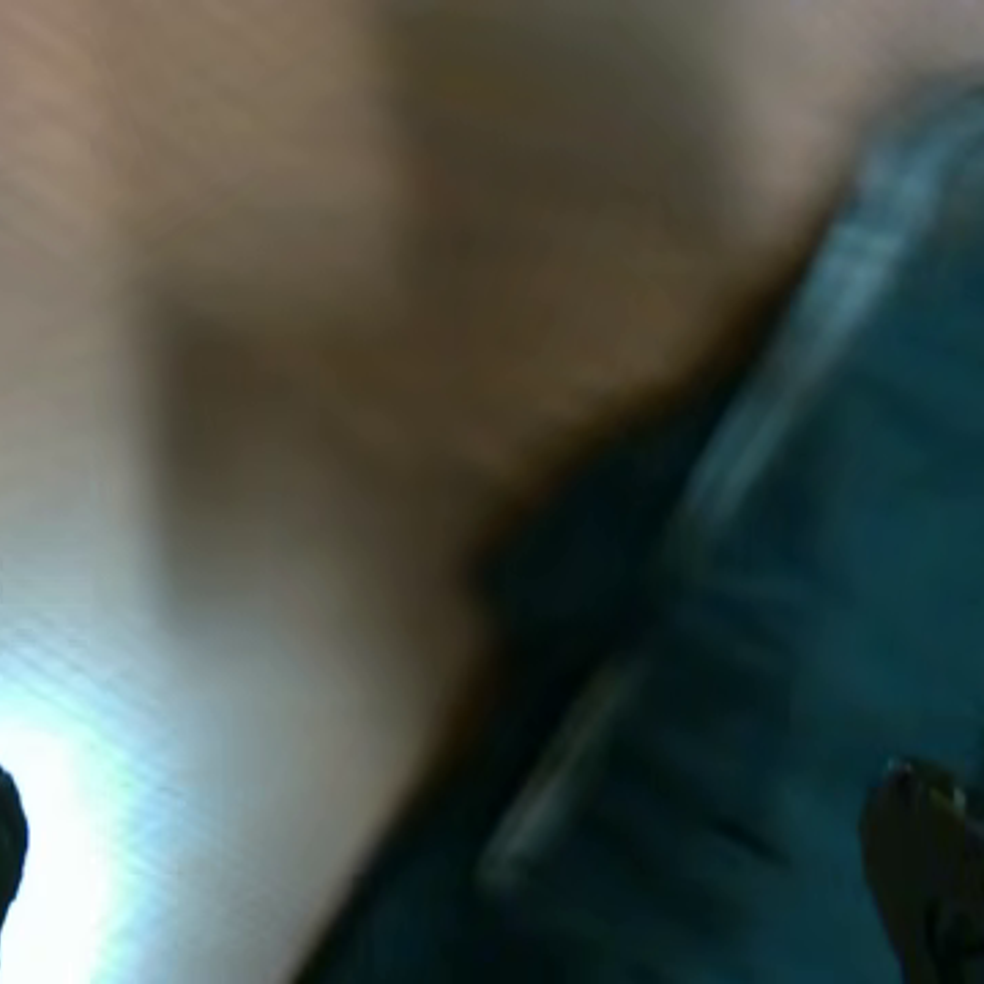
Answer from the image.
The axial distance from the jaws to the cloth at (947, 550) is 5.8 inches.
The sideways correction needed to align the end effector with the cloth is 5.5 inches to the right.
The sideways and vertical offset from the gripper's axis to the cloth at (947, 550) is 5.5 inches to the right and 2.0 inches down.
